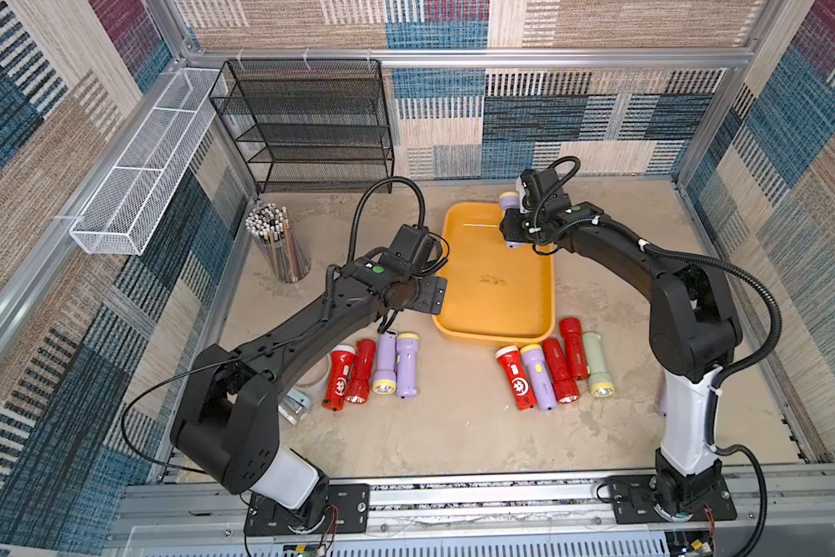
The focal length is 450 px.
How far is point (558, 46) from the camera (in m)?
0.96
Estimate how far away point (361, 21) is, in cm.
91.2
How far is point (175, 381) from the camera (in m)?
0.92
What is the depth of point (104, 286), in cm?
73.8
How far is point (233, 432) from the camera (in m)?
0.43
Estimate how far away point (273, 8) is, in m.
0.88
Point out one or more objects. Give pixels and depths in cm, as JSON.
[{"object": "aluminium base rail", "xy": [782, 529], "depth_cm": 76.7}, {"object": "black mesh shelf rack", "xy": [302, 126], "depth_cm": 111.4}]
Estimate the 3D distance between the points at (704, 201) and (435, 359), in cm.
81.3
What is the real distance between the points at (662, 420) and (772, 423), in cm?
21.2
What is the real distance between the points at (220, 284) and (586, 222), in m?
0.88
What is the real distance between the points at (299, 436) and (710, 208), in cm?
108.4
